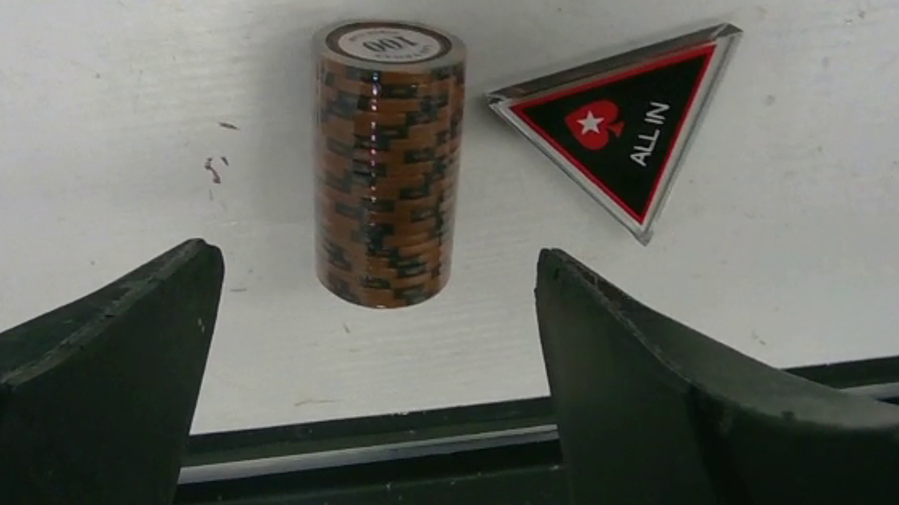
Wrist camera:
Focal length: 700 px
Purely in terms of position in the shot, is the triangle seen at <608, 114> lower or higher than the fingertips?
higher
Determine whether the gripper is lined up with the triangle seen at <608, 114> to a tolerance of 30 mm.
no
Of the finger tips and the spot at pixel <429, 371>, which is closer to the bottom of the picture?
the spot at pixel <429, 371>
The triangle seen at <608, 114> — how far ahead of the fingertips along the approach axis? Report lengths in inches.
2.4 in
